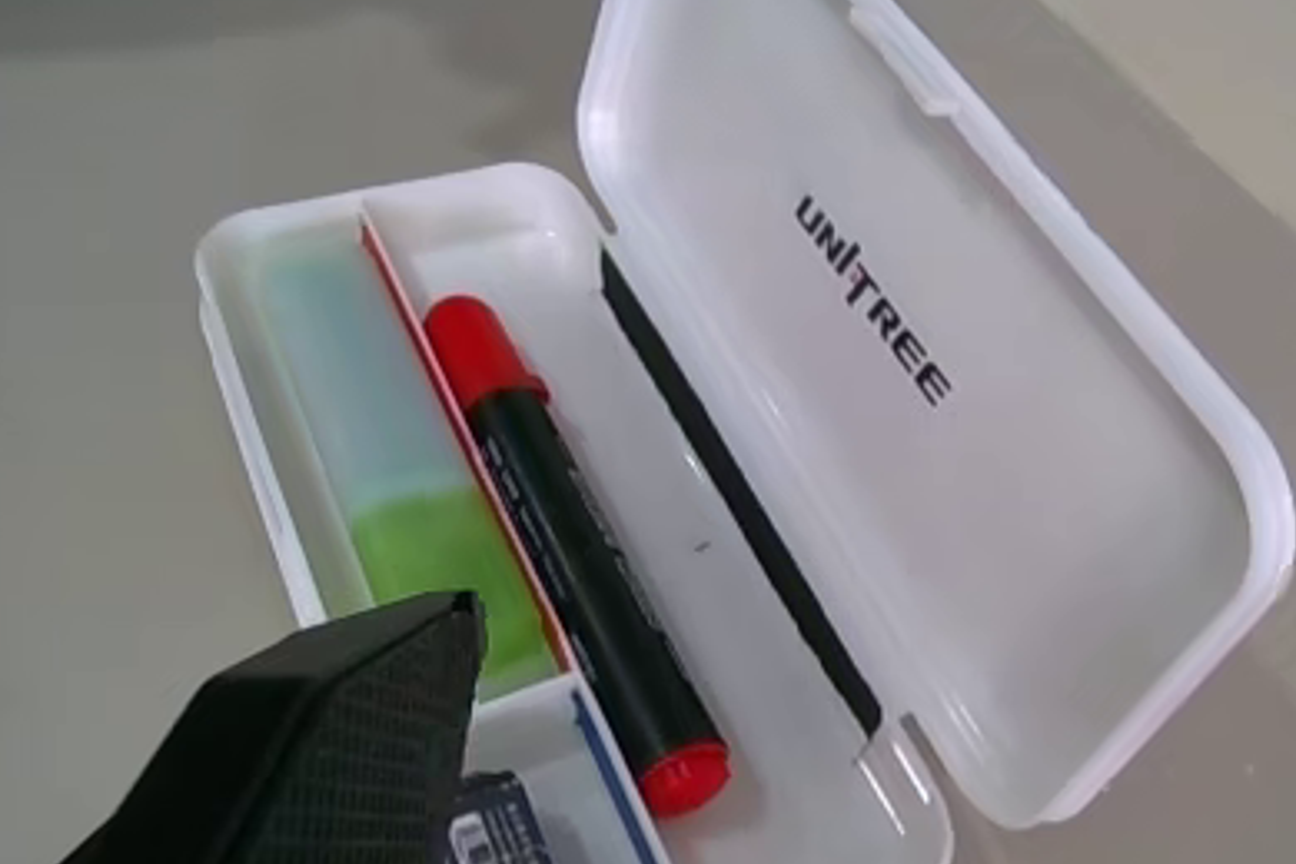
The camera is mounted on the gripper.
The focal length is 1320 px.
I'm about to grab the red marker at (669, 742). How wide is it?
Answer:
roughly 1.5 centimeters
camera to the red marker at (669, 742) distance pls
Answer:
roughly 22.3 centimeters
